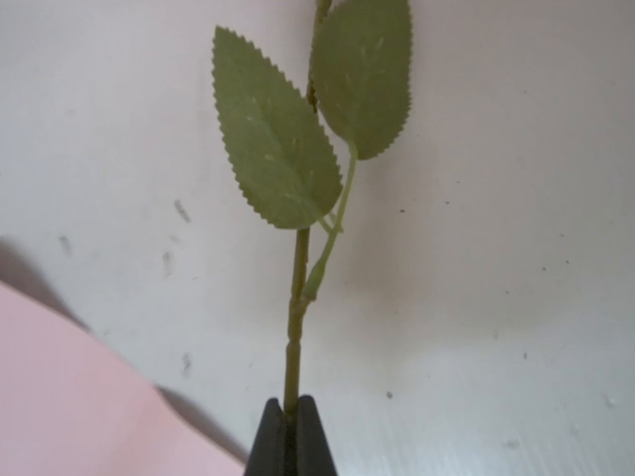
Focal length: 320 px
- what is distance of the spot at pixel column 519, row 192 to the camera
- It's roughly 12.8 cm from the lens.
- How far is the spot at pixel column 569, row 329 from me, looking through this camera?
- It's about 12.2 cm away.
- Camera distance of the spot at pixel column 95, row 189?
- Depth: 15.6 cm.
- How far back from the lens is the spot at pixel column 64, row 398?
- Its depth is about 15.1 cm.
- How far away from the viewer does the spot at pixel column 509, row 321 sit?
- The camera is 12.5 cm from the spot at pixel column 509, row 321.
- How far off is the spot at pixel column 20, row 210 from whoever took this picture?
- About 16.3 cm.
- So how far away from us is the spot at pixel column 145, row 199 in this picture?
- It's about 15.2 cm away.
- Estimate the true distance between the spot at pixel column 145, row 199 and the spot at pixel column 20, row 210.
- It's about 8.1 cm.
